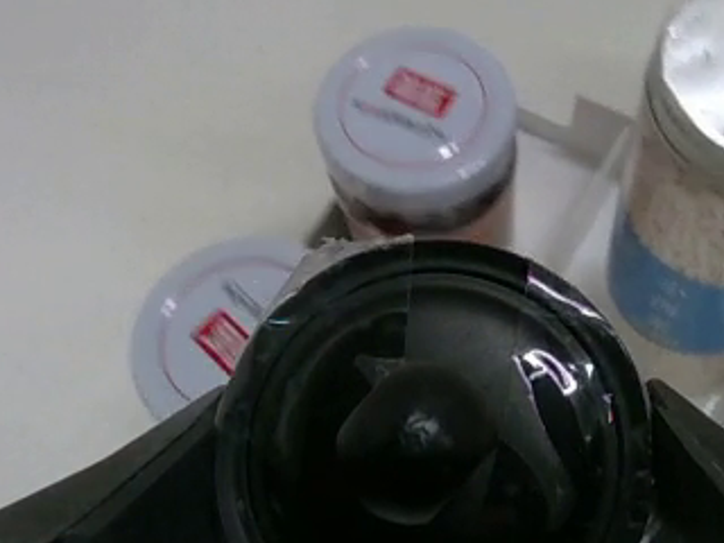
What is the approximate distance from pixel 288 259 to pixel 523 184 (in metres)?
0.144

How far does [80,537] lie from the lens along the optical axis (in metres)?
0.088

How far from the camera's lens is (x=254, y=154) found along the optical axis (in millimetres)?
389

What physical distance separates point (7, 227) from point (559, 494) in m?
0.324

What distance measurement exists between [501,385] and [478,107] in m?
0.159

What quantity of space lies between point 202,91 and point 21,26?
0.100 metres

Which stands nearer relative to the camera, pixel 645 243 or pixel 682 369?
pixel 645 243

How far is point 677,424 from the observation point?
0.374ft

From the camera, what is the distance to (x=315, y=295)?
0.417 feet

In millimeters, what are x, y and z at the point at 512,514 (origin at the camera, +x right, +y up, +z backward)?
(20, -32, -116)

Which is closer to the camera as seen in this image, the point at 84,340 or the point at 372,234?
the point at 372,234

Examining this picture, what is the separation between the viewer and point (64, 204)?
0.390 meters

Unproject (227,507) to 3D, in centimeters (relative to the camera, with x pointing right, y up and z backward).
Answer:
(-1.7, -3.1, -12.0)

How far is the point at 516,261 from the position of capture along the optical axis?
0.415ft

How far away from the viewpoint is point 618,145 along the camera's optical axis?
1.144 ft

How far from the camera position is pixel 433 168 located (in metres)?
0.259

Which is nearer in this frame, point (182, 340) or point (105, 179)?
point (182, 340)

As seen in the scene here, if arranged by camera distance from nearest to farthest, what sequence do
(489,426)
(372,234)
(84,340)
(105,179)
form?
(489,426)
(372,234)
(84,340)
(105,179)

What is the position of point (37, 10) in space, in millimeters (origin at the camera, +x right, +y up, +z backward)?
(-151, 123, -444)

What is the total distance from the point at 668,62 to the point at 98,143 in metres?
0.273

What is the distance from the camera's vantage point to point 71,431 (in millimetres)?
342

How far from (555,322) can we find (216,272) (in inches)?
5.66

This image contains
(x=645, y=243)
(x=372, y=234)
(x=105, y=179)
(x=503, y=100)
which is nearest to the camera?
(x=645, y=243)
